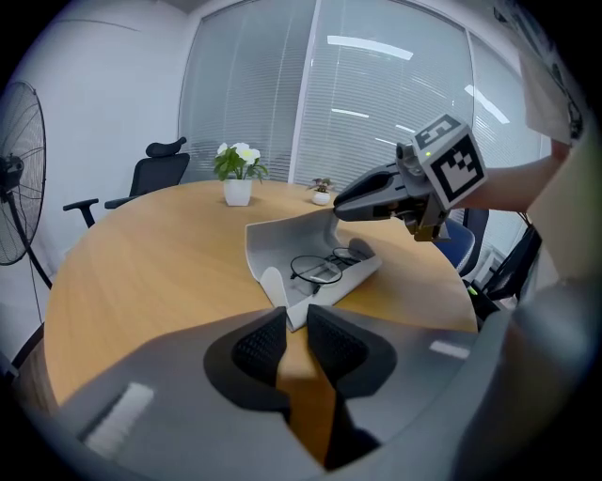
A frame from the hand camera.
Between the surface at (307, 178) and the surface at (369, 195), the object deeper in the scene is the surface at (307, 178).
From where the picture was taken, the surface at (278, 118) is about 71.2 cm away.
The estimated depth of the surface at (390, 275) from the camera is 18.8 cm.
The surface at (230, 313) lies at roughly 11.0 cm from the camera.
The 3D distance between the surface at (241, 204) and the surface at (281, 176) comes to 62.0 cm.
The real-world distance between the surface at (278, 118) and the surface at (369, 195) is approximately 89.7 cm.
Measured from the camera, the surface at (241, 204) is 34.7 cm away.
Looking through the camera, the surface at (281, 176) is about 87.7 cm away.
